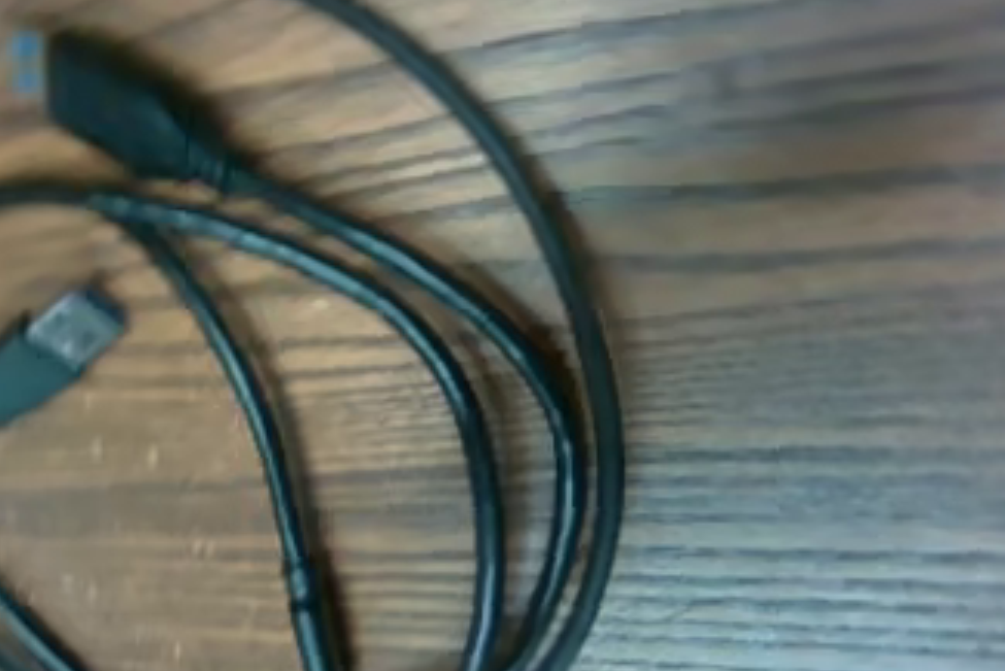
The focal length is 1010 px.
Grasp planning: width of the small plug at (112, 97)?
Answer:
0.6 inches
